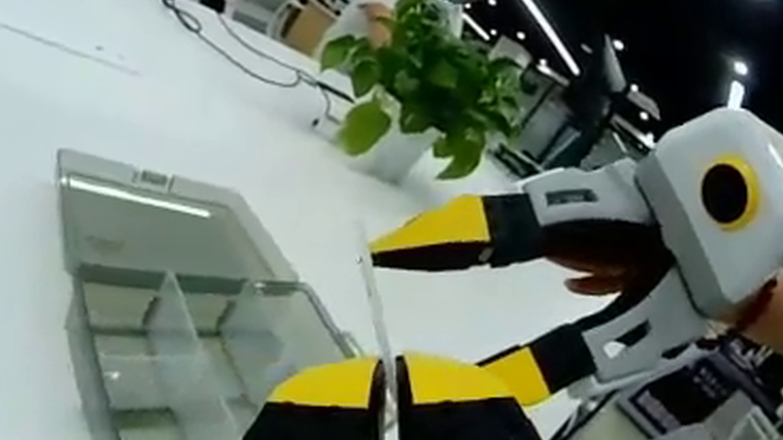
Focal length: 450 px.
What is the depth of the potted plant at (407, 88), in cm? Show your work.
Actual span: about 29.3 cm
Opposite edges: (348, 36), (481, 152)
Apparent span = sqrt((481 - 348)^2 + (152 - 36)^2) = 176 px
Distance = focal length * actual span / apparent span = 450 * 29.3 / 176 = 74.9 cm
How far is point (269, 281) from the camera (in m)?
0.28
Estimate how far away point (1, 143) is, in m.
0.24
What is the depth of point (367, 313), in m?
0.40
